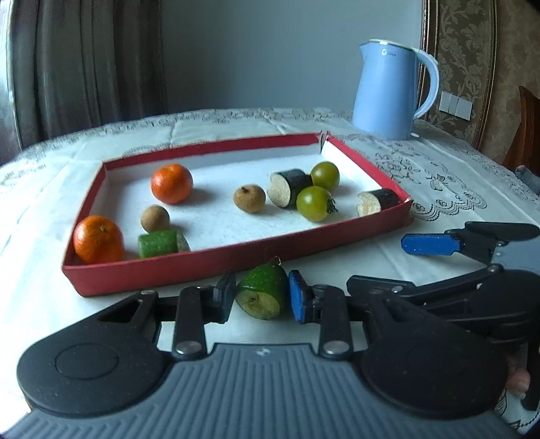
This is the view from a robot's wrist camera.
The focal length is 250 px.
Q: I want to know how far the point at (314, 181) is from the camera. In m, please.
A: 0.276 metres
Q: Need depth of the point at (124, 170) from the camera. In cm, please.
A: 28.3 centimetres
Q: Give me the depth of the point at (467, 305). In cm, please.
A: 8.4 centimetres
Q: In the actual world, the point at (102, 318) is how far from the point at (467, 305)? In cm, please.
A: 15.5 centimetres
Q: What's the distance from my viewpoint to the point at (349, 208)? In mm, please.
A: 264 millimetres
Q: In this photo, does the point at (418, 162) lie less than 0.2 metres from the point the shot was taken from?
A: no
